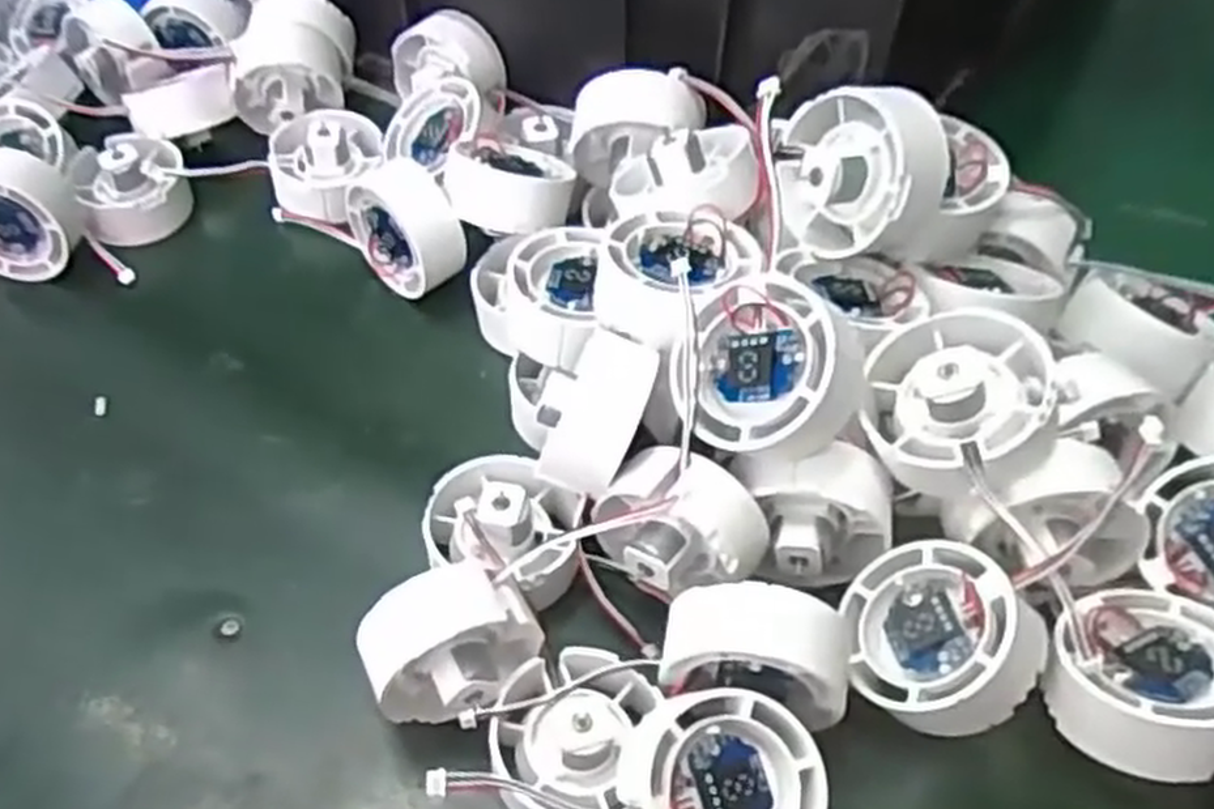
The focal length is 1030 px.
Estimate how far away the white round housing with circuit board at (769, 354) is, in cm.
32.5
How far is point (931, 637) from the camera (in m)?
0.302
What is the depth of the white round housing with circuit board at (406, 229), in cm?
44.7
